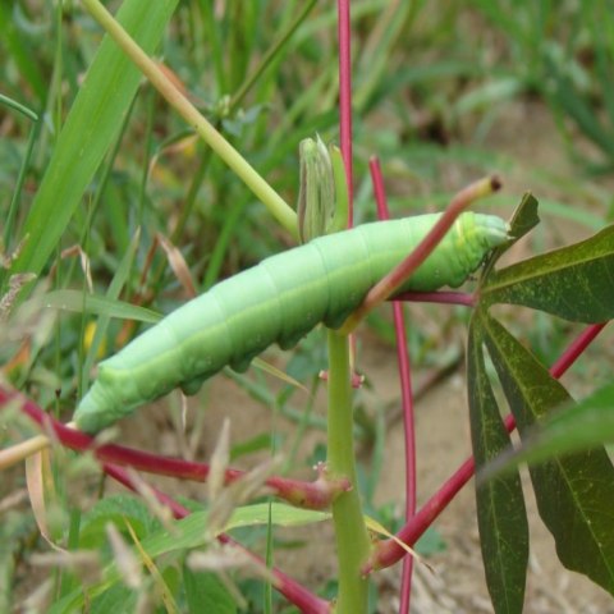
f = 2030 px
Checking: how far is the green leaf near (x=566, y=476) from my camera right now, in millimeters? 358
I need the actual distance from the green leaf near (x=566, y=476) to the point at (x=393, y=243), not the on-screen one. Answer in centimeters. 6.0
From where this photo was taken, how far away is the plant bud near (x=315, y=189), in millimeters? 331
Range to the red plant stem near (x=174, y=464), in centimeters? 31.4
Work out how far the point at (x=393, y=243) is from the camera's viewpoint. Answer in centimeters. 32.7
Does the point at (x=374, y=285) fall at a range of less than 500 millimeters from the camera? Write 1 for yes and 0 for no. 1
